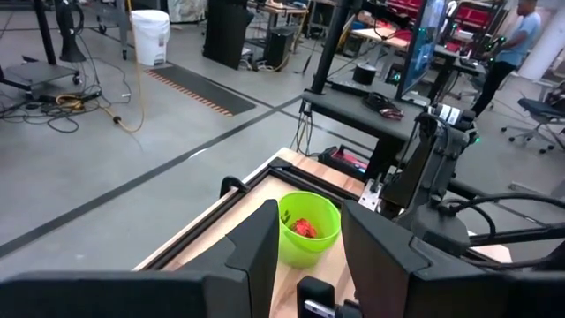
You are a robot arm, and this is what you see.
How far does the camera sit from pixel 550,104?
14.0 ft.
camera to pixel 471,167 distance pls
3.6 ft.
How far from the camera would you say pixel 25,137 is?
7.0 ft.
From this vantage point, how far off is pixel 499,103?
16.5 ft.
